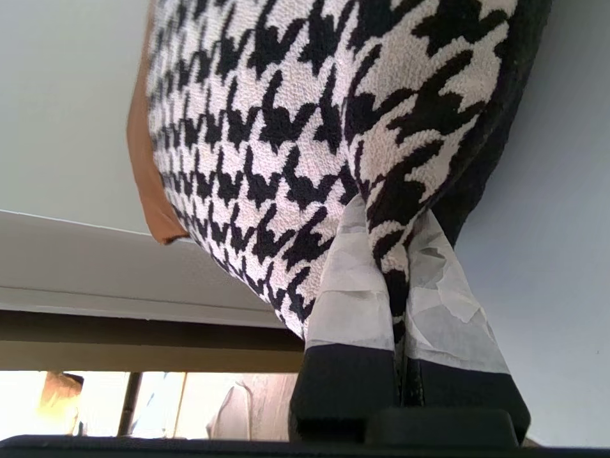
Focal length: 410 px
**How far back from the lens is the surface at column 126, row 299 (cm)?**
56.6 centimeters

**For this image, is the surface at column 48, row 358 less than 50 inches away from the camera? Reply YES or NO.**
YES

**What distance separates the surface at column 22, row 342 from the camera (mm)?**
628 millimeters

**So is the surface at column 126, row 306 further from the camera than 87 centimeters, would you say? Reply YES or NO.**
NO

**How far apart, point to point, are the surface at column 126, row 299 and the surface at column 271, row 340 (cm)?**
31.7 centimeters

